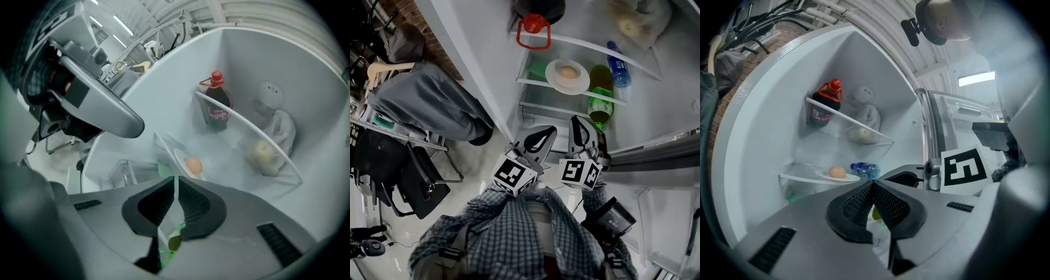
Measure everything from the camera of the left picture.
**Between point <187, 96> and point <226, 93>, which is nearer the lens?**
point <226, 93>

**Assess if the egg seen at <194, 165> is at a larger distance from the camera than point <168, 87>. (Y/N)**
Y

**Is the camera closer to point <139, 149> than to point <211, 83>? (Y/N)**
N

